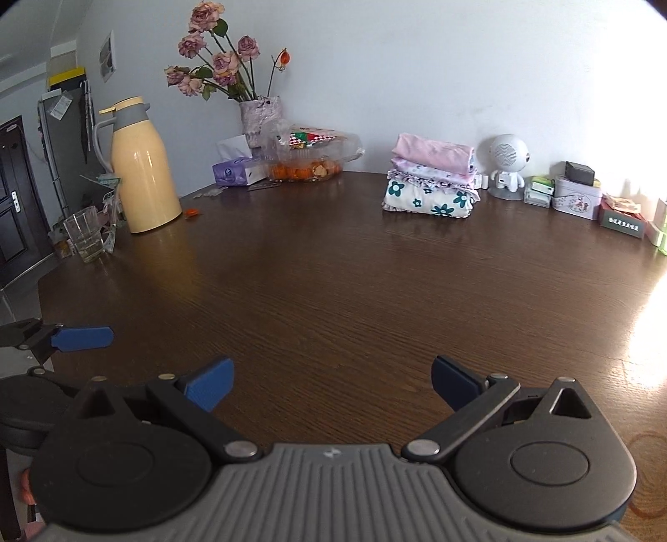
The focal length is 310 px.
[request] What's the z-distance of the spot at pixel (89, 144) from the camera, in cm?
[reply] 202.3 cm
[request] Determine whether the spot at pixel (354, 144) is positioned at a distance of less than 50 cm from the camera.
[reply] no
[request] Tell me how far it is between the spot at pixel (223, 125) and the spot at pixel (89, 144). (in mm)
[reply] 2225 mm
